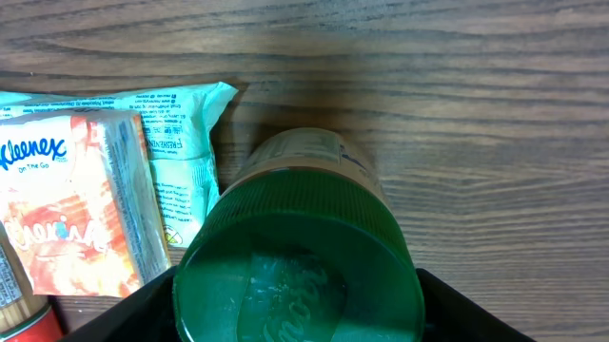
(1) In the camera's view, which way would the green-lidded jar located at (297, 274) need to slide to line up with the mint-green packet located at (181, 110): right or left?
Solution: Left
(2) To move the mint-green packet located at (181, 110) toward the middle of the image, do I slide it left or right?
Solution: Right
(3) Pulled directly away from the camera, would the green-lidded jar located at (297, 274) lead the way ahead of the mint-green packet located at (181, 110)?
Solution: No
